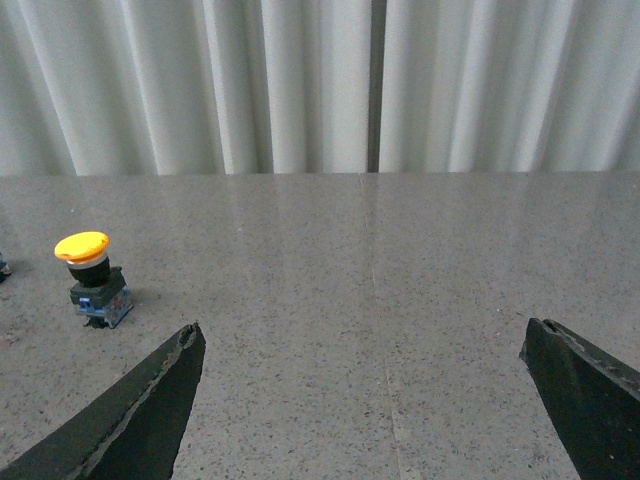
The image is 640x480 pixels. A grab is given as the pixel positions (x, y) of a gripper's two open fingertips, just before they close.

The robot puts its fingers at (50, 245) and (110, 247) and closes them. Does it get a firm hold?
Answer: No

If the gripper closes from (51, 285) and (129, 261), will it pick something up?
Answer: Yes

